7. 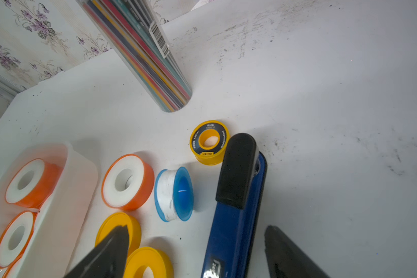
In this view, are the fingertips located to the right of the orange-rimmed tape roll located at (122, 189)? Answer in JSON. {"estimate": true}
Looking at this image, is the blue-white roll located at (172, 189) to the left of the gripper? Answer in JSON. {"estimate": true}
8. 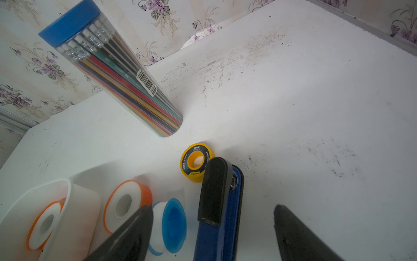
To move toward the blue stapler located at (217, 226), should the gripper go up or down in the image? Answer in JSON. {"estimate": "down"}
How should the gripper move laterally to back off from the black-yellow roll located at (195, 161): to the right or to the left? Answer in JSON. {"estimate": "right"}
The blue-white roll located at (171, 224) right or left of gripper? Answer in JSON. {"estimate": "left"}
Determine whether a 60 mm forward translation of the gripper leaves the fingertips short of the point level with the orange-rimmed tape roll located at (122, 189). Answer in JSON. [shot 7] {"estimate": true}
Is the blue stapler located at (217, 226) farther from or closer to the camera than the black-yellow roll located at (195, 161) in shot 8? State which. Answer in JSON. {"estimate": "closer"}
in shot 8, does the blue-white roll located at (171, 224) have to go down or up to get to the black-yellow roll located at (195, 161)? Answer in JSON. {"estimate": "up"}
